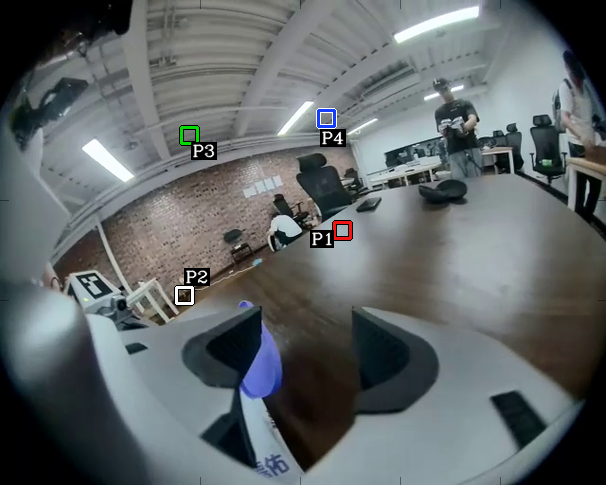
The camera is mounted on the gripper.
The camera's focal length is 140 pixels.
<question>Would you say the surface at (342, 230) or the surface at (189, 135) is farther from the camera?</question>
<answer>surface at (189, 135)</answer>
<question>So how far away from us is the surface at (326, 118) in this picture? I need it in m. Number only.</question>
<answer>3.55</answer>
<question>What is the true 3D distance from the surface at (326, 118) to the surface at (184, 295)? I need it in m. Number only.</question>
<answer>6.03</answer>
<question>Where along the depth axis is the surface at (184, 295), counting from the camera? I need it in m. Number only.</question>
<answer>2.52</answer>
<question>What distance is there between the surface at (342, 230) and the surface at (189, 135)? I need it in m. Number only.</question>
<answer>3.63</answer>
